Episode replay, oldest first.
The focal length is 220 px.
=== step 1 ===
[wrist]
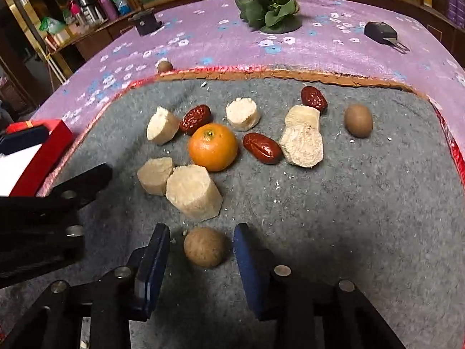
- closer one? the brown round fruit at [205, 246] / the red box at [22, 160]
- the brown round fruit
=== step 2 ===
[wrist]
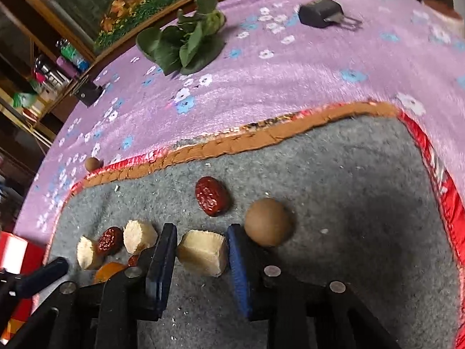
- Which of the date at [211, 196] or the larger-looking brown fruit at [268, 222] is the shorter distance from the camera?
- the larger-looking brown fruit
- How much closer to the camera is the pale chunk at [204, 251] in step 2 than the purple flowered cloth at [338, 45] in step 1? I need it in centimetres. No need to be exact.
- 12 centimetres
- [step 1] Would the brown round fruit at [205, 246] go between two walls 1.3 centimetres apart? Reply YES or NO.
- NO
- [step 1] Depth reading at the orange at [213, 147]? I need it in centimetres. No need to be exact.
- 14 centimetres
